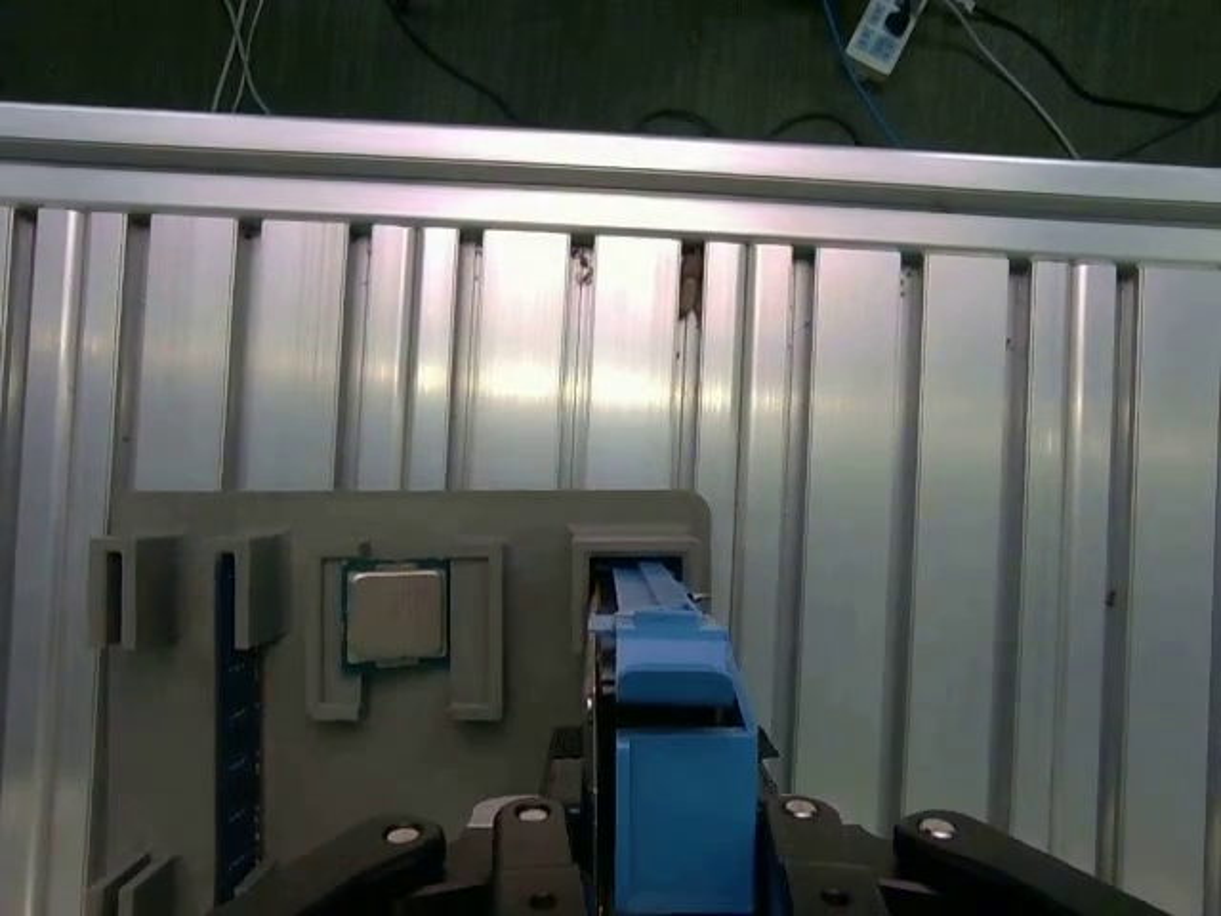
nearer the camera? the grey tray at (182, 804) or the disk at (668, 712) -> disk
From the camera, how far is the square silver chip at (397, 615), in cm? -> 25.1
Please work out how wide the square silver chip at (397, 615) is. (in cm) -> 3.2
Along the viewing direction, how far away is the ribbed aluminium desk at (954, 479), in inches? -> 10.8
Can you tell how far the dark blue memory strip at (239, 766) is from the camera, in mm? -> 247
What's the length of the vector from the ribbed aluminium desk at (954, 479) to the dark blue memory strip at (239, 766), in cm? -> 26.6
